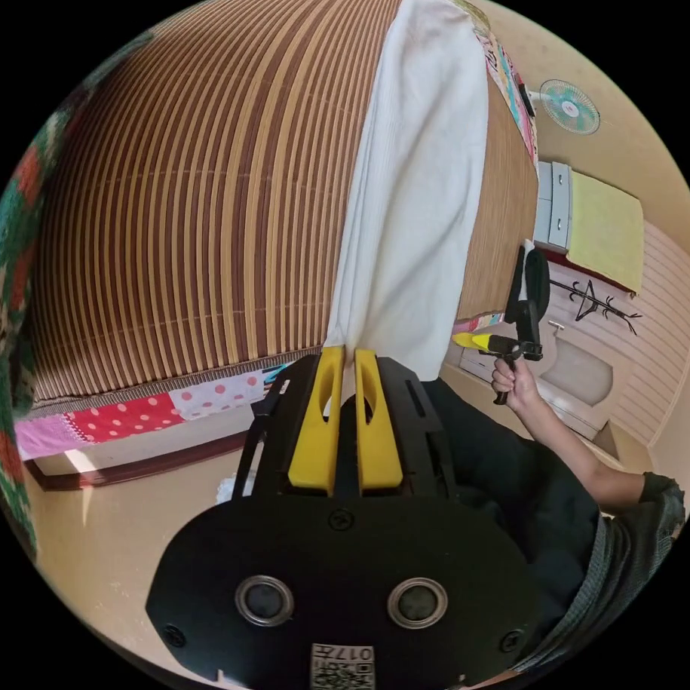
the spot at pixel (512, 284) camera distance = 79.9 cm
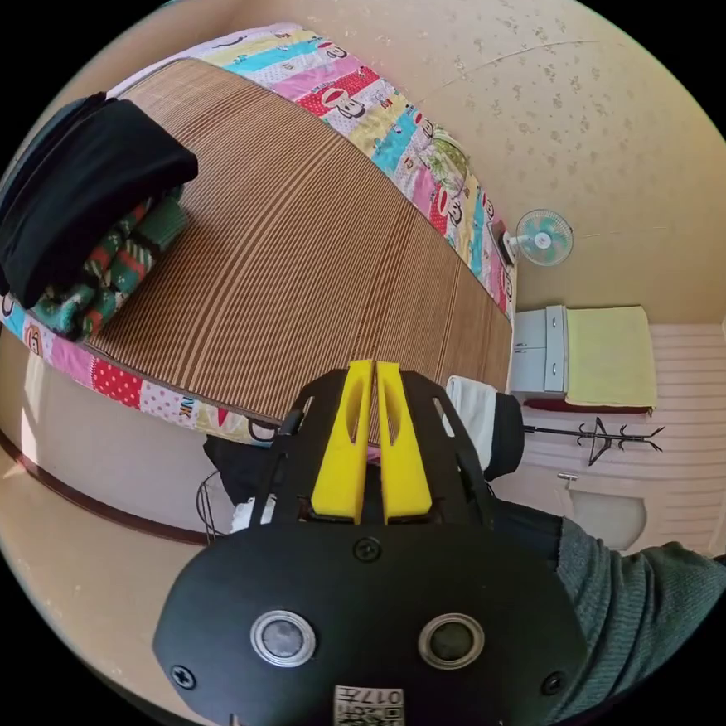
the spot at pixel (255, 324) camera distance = 41.1 cm
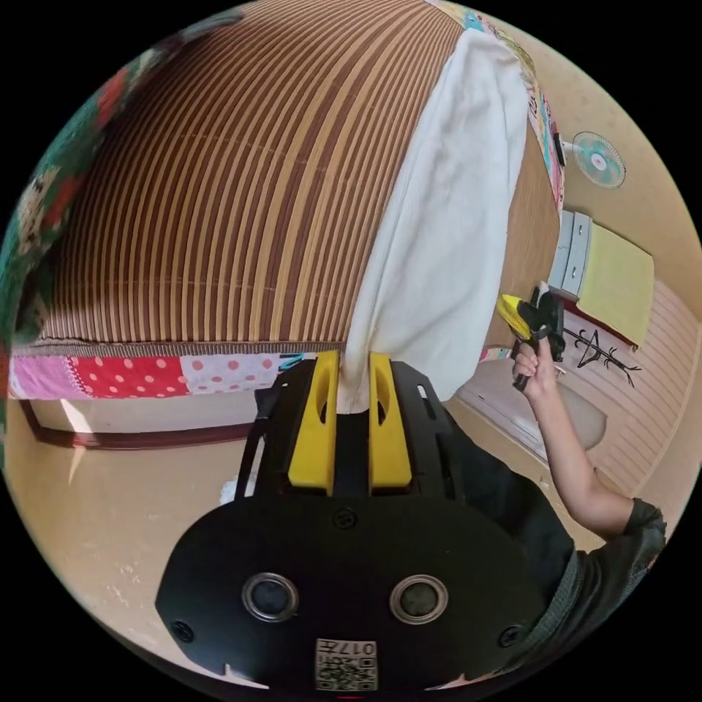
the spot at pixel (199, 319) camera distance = 15.0 cm
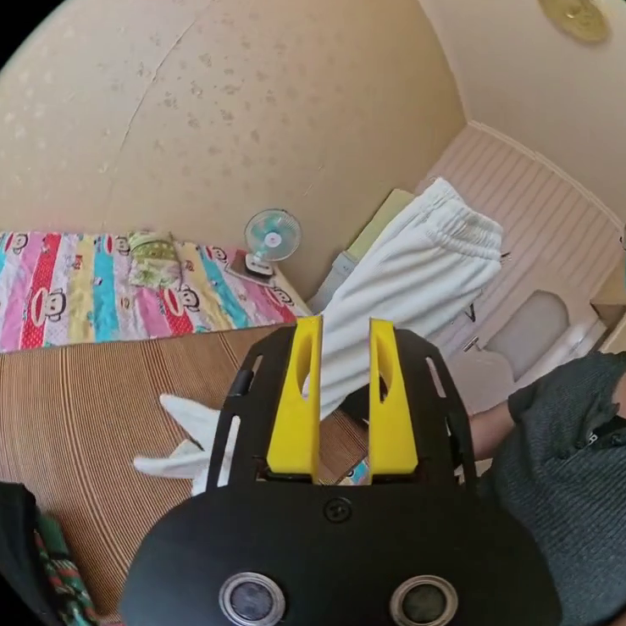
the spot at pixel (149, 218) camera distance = 110.8 cm
